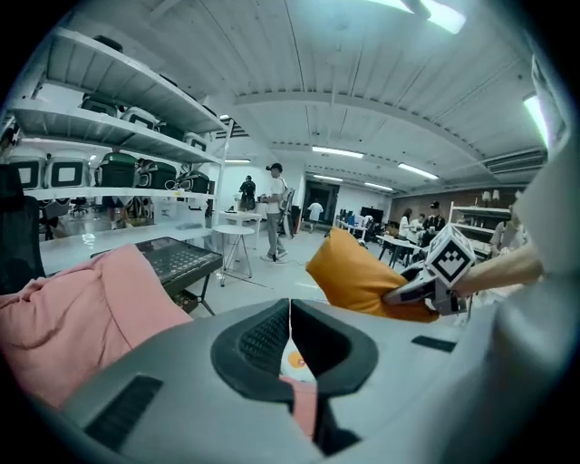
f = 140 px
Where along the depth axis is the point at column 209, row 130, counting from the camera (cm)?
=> 137cm
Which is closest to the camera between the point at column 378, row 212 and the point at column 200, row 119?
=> the point at column 200, row 119
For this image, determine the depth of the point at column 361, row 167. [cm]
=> 437cm
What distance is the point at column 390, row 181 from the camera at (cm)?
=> 471cm
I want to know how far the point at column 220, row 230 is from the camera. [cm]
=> 143cm
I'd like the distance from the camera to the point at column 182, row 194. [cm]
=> 105cm
